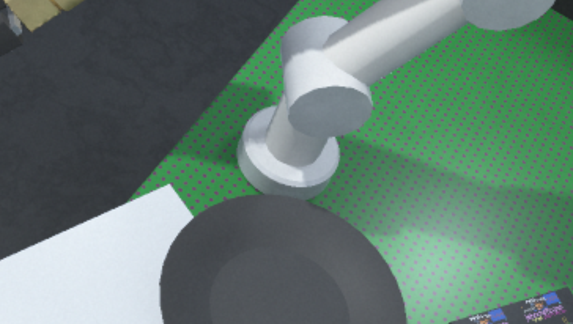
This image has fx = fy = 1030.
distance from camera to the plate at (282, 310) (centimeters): 96.1
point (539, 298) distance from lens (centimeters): 103.2
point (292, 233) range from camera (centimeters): 100.8
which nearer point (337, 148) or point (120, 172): point (337, 148)
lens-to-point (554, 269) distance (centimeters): 109.0
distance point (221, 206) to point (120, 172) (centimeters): 79.0
